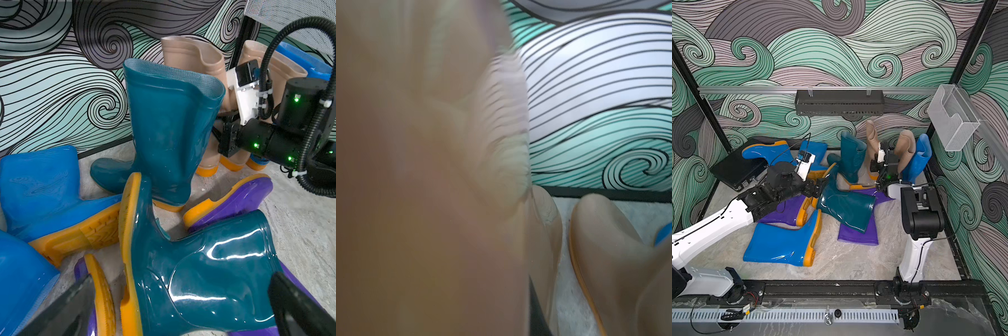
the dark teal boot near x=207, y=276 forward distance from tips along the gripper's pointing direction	135 mm
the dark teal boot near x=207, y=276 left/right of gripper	right
